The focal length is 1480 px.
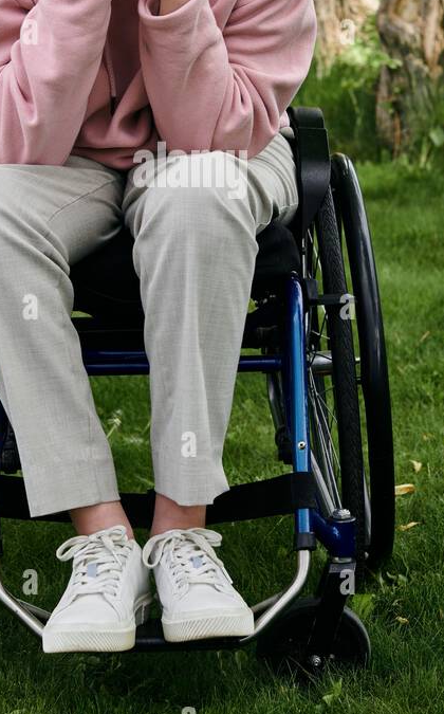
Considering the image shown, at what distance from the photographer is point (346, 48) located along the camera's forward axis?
281 inches

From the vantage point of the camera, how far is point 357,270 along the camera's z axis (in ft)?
8.31

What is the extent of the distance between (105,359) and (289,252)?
14.1 inches

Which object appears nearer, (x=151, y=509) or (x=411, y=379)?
(x=151, y=509)

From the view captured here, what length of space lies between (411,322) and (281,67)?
1.96 metres

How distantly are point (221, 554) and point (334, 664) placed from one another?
53cm

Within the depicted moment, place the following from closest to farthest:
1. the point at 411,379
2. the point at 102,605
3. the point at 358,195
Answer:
the point at 102,605 → the point at 358,195 → the point at 411,379

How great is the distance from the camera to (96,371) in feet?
8.14

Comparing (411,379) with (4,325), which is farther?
(411,379)

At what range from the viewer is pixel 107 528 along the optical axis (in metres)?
2.34

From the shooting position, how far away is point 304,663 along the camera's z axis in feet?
8.04

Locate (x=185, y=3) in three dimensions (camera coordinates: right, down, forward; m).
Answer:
(-0.06, -0.56, 2.32)

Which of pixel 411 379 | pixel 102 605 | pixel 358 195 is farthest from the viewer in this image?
pixel 411 379

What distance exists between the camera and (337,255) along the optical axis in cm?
273

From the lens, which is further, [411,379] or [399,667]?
[411,379]

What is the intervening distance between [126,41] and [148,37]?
0.20 m

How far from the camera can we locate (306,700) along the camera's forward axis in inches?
92.6

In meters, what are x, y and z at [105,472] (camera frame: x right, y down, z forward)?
(-0.18, 0.18, 2.34)

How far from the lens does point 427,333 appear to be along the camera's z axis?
4.31m

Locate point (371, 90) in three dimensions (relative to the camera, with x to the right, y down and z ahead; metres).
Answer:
(0.65, -1.15, 6.35)

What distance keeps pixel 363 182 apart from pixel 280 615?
12.3 feet

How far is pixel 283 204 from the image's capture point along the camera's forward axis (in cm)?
251

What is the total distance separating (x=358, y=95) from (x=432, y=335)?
93.5 inches
